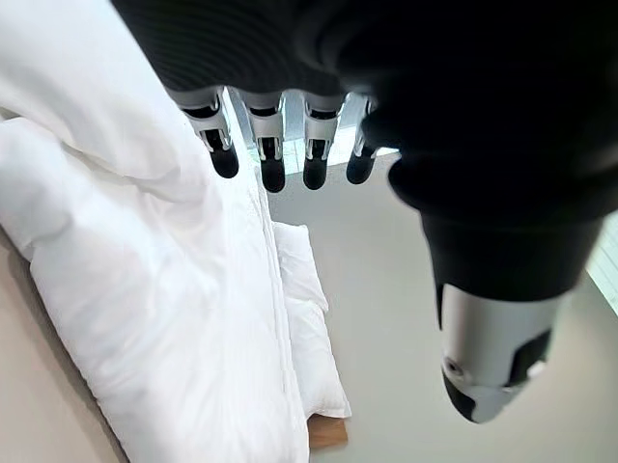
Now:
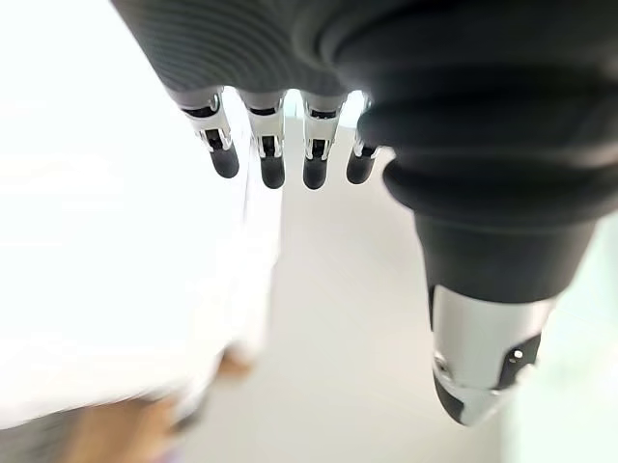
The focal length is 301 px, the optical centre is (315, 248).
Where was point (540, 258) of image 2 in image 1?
on the gripper
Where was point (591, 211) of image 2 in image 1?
on the gripper
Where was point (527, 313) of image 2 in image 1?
on the gripper
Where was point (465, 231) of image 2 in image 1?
on the gripper
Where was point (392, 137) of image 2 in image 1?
on the gripper
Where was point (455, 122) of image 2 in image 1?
on the gripper
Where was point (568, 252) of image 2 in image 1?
on the gripper
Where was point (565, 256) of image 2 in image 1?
on the gripper
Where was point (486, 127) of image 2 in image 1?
on the gripper
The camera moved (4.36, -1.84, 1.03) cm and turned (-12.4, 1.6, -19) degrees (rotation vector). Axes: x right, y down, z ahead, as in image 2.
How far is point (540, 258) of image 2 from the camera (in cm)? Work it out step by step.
Same point in image 1: it moves with the camera, so can't triangulate
Depth by eye ≈ 8.5 cm
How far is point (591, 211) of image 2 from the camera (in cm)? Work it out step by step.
Same point in image 1: it moves with the camera, so can't triangulate
Depth by eye ≈ 6.6 cm
